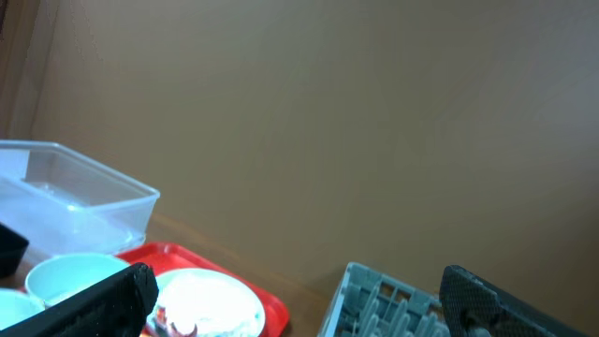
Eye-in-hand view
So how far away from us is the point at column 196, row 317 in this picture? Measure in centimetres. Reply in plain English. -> Seen from the camera, the point at column 196, row 317 lies at a depth of 40.6 cm.
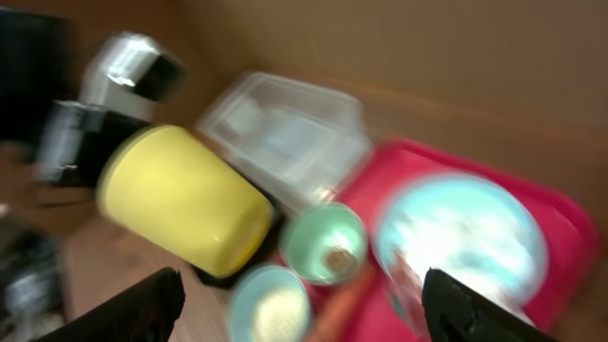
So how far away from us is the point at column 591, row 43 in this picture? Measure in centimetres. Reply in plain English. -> Seen from the camera, the point at column 591, row 43 lies at a depth of 33.6 cm.
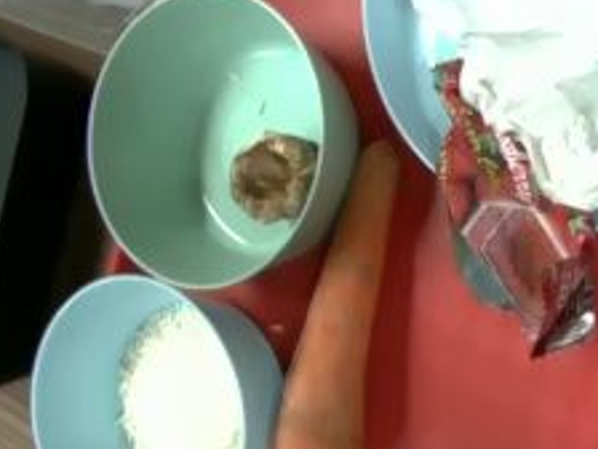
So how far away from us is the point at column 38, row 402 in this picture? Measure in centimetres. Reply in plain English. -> Seen from the camera, the point at column 38, row 402 lies at a depth of 41.7 cm.
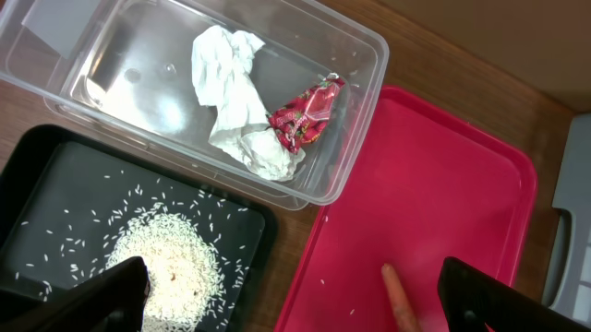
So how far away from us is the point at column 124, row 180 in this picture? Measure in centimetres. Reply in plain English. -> Seen from the camera, the point at column 124, row 180 lies at a depth of 33.4 cm.
